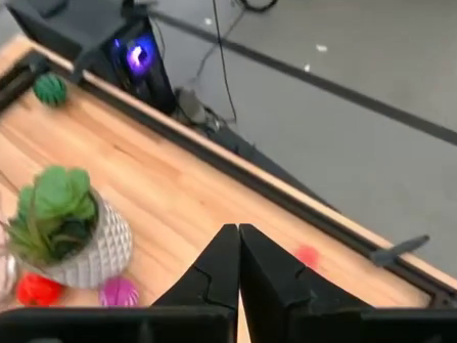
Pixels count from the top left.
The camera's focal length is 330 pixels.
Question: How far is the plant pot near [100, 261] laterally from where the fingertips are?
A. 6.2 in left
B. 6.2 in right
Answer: A. 6.2 in left

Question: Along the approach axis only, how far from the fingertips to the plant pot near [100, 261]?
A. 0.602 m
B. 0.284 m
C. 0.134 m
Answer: B. 0.284 m

